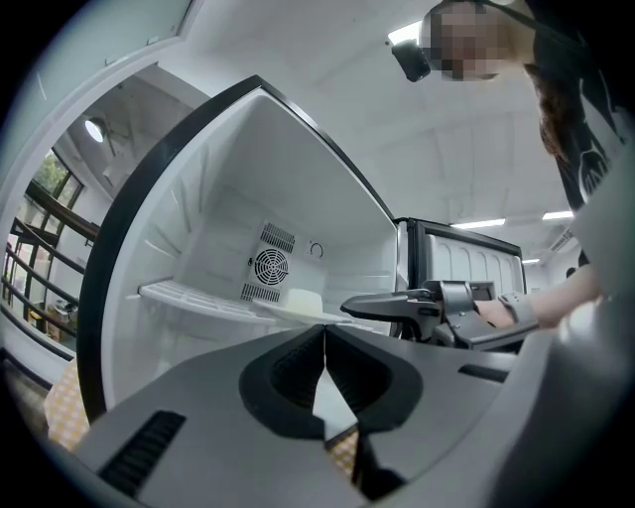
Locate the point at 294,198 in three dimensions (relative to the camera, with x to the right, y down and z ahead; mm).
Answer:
(-51, -113, 297)

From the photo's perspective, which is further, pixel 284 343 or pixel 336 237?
pixel 336 237

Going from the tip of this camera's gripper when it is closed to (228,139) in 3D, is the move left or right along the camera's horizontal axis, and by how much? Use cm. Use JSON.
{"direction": "left", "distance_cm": 11.5}

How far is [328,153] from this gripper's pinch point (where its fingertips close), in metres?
0.22

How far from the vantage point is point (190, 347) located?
195 millimetres

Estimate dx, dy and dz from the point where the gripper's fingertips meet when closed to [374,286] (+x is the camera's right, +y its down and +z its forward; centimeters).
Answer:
(11.5, 1.9, 20.7)

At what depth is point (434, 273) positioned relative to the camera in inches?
10.35

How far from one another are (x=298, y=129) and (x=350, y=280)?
32.7 centimetres

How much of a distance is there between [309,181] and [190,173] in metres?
0.19

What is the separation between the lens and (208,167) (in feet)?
0.42

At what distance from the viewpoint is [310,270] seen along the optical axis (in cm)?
40.3

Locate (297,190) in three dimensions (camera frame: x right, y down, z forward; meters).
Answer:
(-0.042, -0.120, 0.274)

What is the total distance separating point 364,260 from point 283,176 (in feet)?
0.86

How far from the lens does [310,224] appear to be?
0.38 m

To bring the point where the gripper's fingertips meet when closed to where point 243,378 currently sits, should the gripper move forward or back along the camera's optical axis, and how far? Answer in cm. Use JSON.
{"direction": "back", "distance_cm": 6.4}

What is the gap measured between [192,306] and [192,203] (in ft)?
0.39

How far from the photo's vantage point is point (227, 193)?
274mm

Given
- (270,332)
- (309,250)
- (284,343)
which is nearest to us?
(284,343)

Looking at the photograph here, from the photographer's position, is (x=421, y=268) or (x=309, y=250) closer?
(x=421, y=268)

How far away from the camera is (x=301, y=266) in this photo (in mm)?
384

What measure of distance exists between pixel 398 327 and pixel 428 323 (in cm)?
15.2

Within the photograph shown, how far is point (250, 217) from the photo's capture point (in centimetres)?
30.6

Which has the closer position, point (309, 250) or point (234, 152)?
point (234, 152)

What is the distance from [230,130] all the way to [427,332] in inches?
12.02

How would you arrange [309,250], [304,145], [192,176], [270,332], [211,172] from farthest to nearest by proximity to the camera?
[309,250] > [270,332] > [304,145] > [211,172] > [192,176]

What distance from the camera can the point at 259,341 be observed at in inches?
3.00

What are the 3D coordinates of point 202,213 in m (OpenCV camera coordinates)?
(-0.211, -0.072, 0.228)
